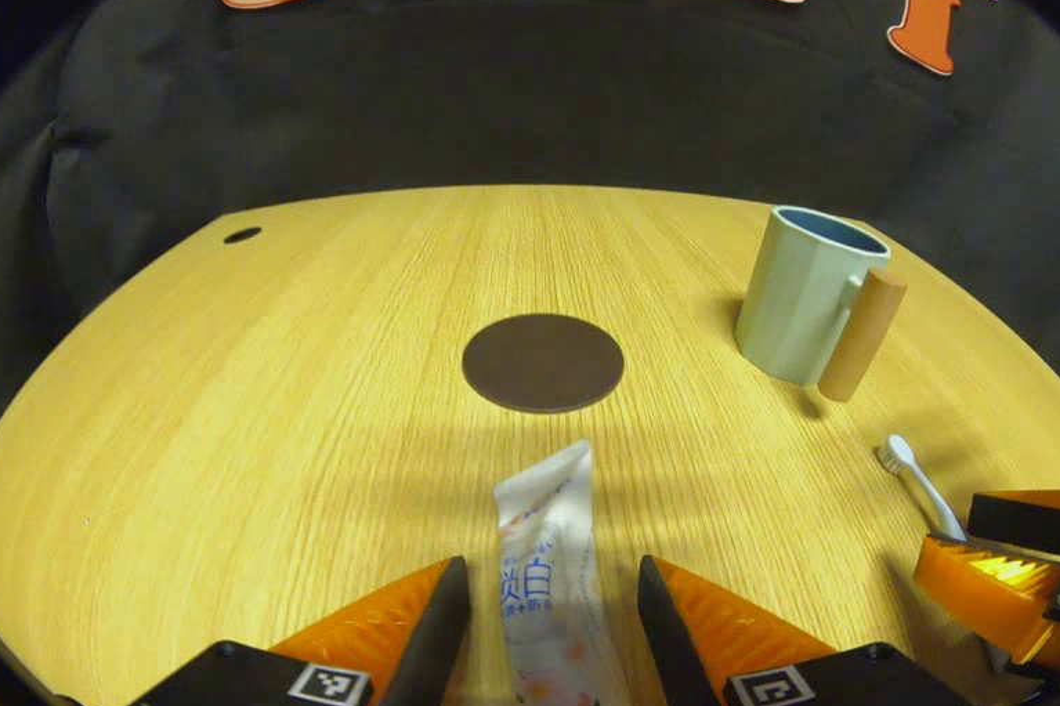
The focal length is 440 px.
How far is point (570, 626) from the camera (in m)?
0.13
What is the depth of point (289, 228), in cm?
46.6
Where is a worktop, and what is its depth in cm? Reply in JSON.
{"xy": [223, 426], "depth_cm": 20.5}
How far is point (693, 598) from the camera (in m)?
0.11
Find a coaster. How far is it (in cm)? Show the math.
Location: (545, 362)
Endpoints: (462, 364), (623, 364)
Size in pixels = 623 − 462 = 161 px
Physical size ≈ 9.5 cm
Distance = focal length × physical size / size in pixels = 440 × 9.5 / 161 = 26.0 cm
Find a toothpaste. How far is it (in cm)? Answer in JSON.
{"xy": [550, 619], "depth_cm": 12.6}
